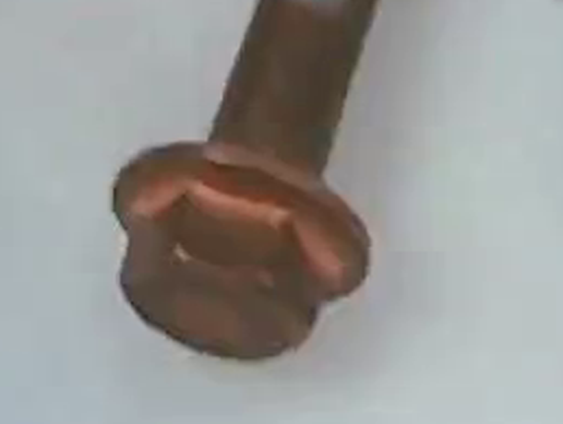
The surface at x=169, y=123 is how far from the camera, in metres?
It's 0.187 m away.
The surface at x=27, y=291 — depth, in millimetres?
202 mm.
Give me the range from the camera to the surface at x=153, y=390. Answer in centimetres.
21.1 cm.
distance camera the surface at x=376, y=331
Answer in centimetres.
Roughly 20.5 cm.
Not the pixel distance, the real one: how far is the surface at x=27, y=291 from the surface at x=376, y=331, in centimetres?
They're about 7.3 cm apart.
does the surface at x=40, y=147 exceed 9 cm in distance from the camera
yes
